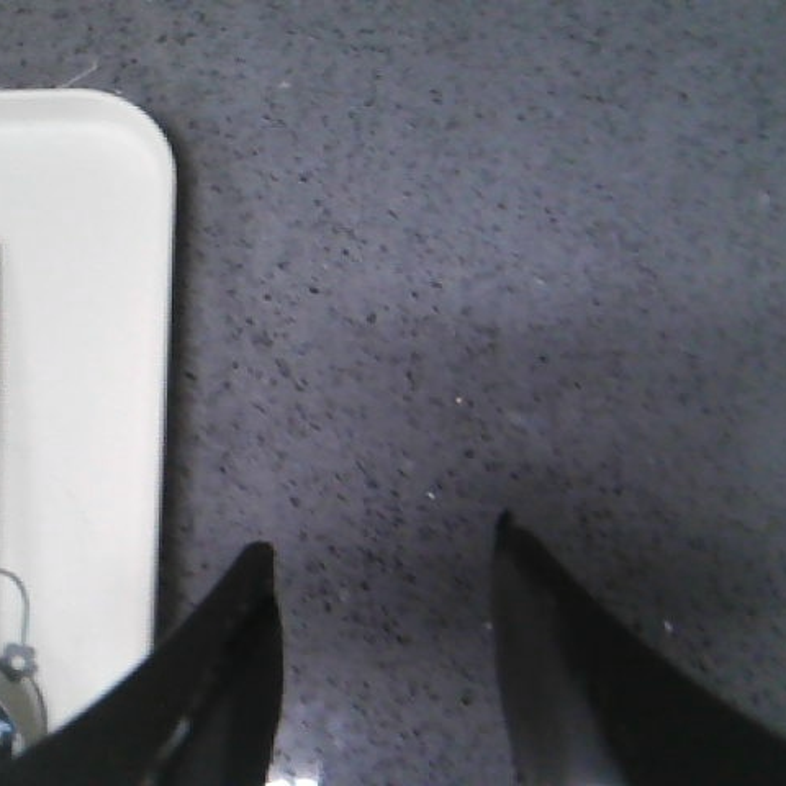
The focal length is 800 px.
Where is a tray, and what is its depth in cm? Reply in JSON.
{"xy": [58, 172], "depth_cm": 27.7}
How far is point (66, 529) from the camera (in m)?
0.246
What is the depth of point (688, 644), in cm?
24.1
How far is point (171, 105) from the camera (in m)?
0.288
